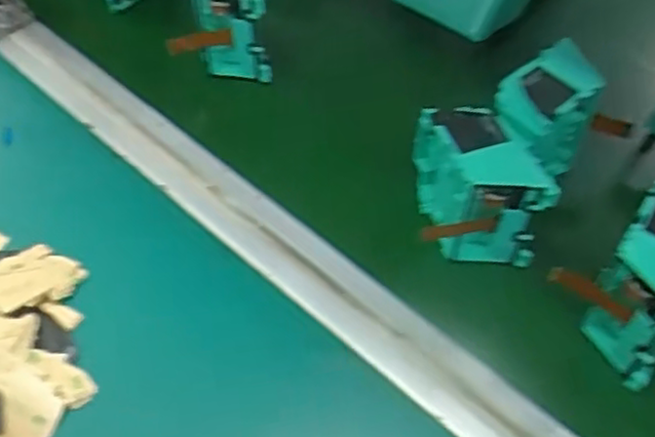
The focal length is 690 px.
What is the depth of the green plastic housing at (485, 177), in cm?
37.8
